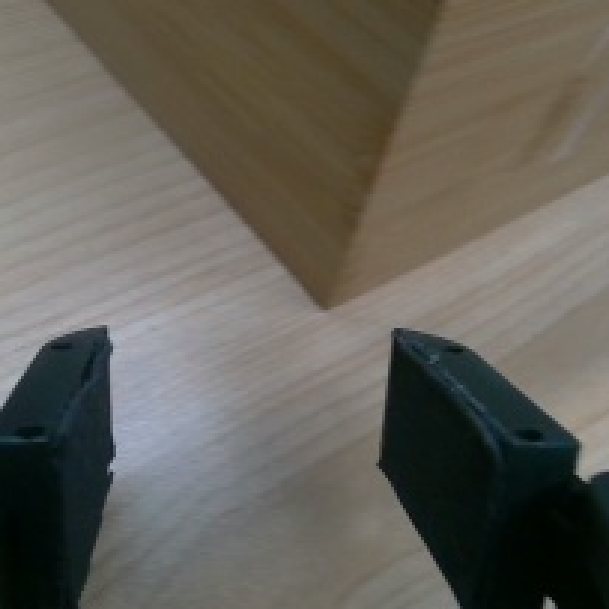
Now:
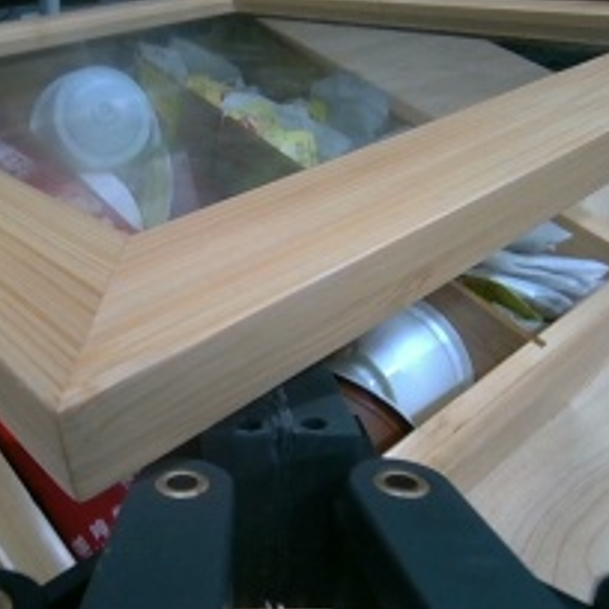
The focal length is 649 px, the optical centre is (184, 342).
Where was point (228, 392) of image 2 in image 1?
moved
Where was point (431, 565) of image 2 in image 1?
on the gripper
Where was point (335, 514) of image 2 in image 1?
on the gripper
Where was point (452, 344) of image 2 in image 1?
out of view
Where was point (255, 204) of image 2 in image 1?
out of view
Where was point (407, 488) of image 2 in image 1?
on the gripper
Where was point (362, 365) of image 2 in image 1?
out of view
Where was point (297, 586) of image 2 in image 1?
on the gripper
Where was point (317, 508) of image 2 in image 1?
on the gripper
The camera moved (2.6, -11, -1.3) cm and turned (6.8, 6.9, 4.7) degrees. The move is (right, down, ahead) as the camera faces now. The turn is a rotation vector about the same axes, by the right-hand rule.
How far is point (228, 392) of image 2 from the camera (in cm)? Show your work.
In image 1: it moved, so can't triangulate
Estimated depth: about 7.8 cm
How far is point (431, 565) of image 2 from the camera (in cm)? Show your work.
In image 1: it moves with the camera, so can't triangulate
Estimated depth: about 5.8 cm
